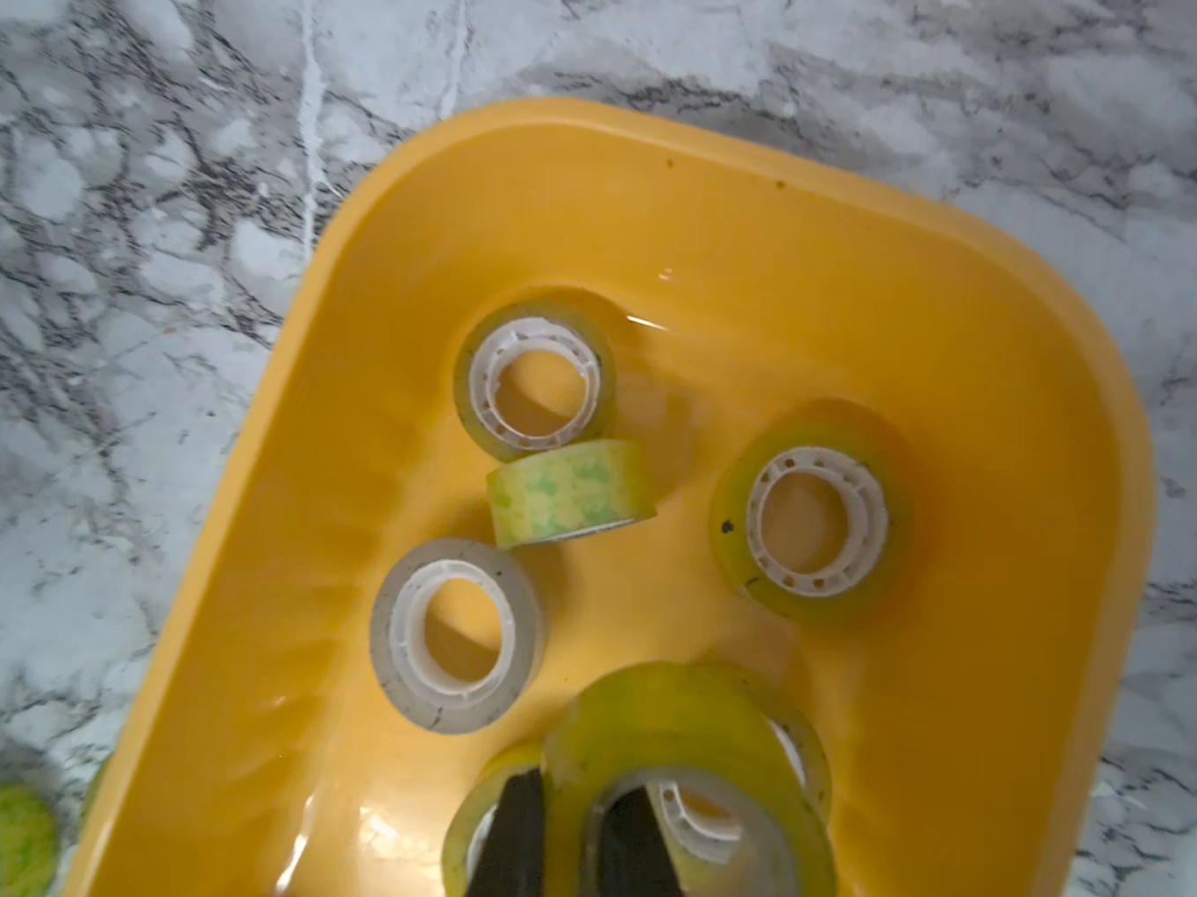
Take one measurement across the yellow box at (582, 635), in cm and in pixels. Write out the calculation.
Physical size: about 16.5 cm
Endpoints: (205, 531), (1091, 776)
Apparent size = sqrt((1091 - 205)^2 + (776 - 531)^2) = 919 px
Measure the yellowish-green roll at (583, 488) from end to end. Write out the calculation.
Physical size: about 4.2 cm
Endpoints: (491, 509), (648, 474)
Apparent size = sqrt((648 - 491)^2 + (509 - 474)^2) = 161 px
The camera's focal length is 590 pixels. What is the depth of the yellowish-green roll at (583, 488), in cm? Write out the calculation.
Distance from the camera = focal length * physical size / apparent size = 590 * 4.2 / 161 = 15.4 cm
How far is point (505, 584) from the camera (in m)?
0.15
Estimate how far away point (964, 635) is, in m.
0.14
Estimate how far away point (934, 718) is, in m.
0.14
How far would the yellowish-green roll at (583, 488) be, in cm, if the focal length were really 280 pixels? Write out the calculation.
Distance from the camera = focal length * physical size / apparent size = 280 * 4.2 / 161 = 7.3 cm
